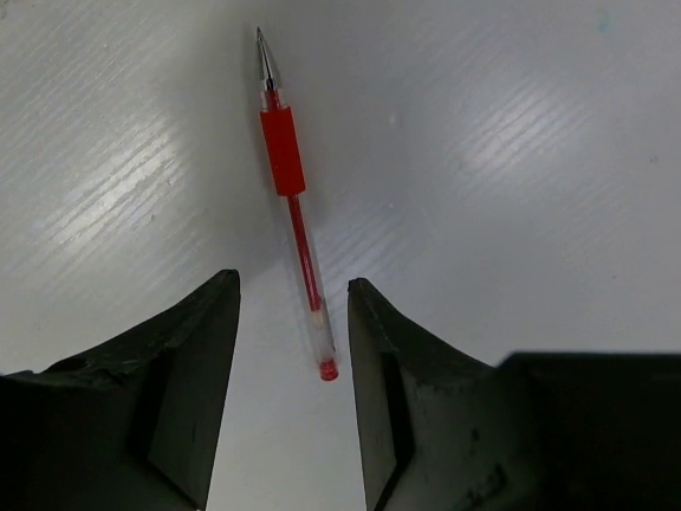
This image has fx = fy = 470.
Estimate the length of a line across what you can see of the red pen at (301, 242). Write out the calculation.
Actual size: about 14.1 cm
Edge pixels: (258, 28), (329, 380)
Size in pixels = sqrt((329 - 258)^2 + (380 - 28)^2) = 359 px
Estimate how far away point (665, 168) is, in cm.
18.5
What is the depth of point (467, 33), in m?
0.157
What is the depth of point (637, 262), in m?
0.201
